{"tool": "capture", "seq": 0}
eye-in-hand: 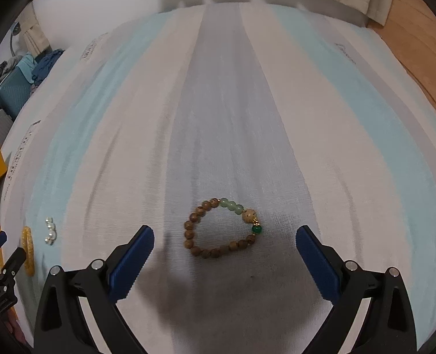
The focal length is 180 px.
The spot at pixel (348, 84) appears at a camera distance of 254 mm.
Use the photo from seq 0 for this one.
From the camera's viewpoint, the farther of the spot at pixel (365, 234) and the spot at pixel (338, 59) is the spot at pixel (338, 59).
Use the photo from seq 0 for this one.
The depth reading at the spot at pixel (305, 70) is 270 mm.
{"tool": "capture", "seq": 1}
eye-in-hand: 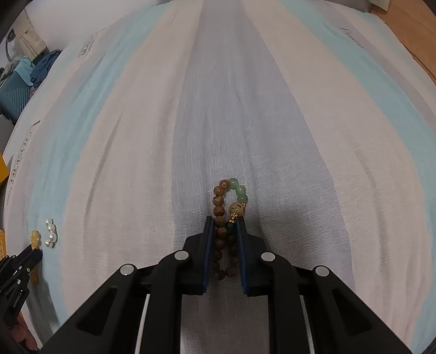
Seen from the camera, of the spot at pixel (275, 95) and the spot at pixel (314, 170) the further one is the spot at pixel (275, 95).
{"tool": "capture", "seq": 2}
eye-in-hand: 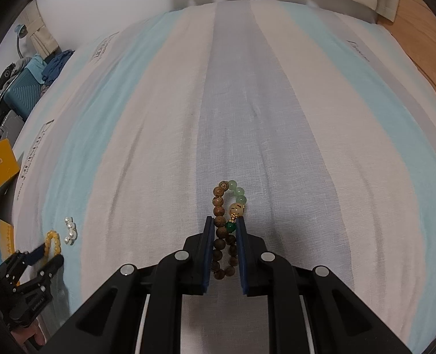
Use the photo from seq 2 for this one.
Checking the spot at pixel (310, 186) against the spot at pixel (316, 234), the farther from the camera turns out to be the spot at pixel (310, 186).
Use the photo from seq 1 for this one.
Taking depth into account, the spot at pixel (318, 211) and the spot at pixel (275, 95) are 134 mm apart.
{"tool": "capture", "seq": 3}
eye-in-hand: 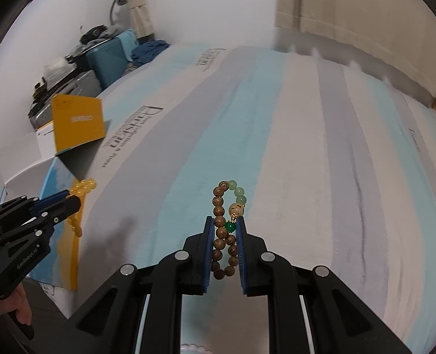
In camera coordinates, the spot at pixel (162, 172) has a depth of 336 mm.
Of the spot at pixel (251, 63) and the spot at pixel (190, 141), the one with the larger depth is the spot at pixel (251, 63).
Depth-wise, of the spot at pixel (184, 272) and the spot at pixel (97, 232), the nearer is the spot at pixel (184, 272).
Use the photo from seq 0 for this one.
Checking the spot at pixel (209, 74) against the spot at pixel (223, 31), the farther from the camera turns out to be the spot at pixel (223, 31).
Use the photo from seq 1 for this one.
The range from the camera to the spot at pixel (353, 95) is 173 mm.
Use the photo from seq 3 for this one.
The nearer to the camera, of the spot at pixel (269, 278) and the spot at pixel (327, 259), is the spot at pixel (269, 278).
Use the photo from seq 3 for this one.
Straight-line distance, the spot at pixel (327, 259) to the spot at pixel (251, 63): 775 mm.
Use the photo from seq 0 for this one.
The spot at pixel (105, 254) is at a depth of 137 mm.
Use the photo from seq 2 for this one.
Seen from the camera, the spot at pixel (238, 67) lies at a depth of 271 mm.
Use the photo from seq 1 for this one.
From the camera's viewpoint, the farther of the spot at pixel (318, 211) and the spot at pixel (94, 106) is the spot at pixel (94, 106).
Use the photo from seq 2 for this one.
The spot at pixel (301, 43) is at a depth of 314 mm.
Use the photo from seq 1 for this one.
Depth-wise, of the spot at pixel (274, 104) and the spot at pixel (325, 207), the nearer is the spot at pixel (325, 207).
